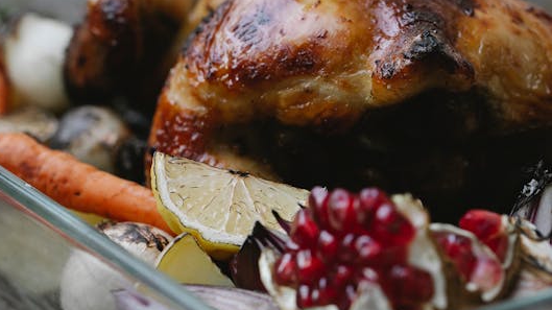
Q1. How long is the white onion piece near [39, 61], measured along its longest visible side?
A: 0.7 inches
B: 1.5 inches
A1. B: 1.5 inches

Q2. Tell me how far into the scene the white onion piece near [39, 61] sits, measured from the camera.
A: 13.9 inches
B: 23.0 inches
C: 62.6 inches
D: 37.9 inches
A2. B: 23.0 inches

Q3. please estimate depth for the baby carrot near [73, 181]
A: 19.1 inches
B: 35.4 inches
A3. A: 19.1 inches

